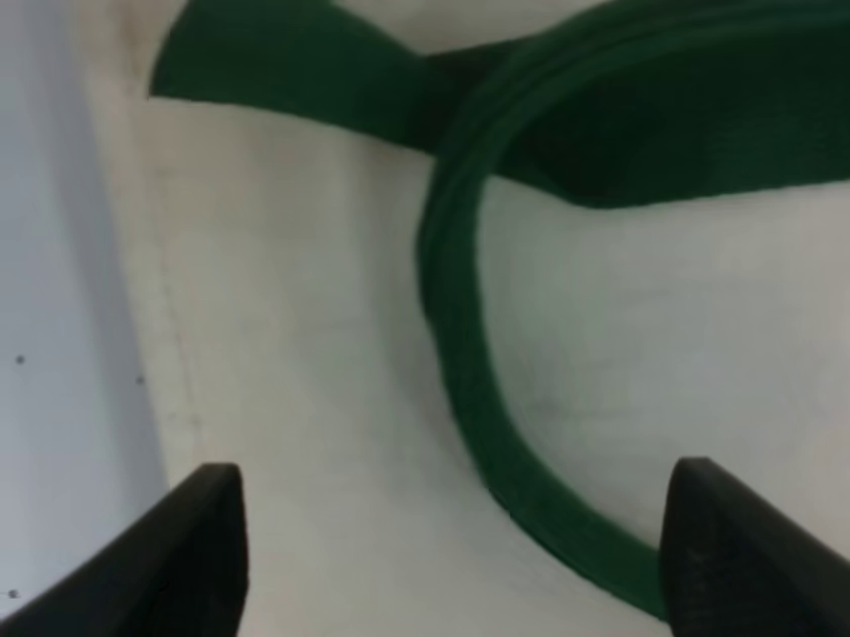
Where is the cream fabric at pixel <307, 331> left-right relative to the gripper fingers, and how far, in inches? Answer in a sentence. For the fingers to line up with the cream fabric at pixel <307, 331>, the hand should shift 1.4in to the left.
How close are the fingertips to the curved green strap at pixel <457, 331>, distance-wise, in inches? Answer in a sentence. The curved green strap at pixel <457, 331> is located 3.8in from the end effector's fingertips.
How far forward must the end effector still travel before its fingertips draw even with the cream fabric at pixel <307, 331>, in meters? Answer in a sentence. Along the tool axis, the cream fabric at pixel <307, 331> sits beyond the tool tip by 0.099m.
